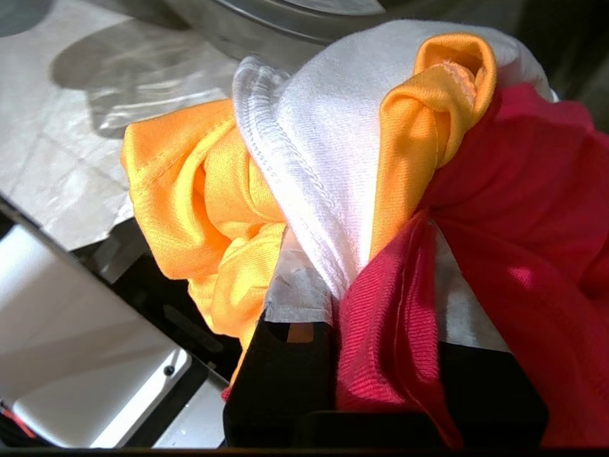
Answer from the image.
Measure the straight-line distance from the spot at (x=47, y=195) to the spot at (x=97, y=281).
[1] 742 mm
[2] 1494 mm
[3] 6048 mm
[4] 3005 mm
1
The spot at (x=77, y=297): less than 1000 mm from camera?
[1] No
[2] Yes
2
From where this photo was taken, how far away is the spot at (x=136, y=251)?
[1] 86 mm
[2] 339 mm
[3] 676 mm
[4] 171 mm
3
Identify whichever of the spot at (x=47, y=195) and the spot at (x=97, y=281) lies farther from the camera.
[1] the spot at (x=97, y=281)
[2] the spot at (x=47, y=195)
2
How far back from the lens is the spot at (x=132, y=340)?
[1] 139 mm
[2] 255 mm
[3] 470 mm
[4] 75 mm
3
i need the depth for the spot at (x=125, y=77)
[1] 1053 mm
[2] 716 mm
1
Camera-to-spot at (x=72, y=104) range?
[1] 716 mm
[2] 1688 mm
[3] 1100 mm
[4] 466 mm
3
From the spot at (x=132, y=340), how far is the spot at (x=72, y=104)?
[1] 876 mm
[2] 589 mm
1
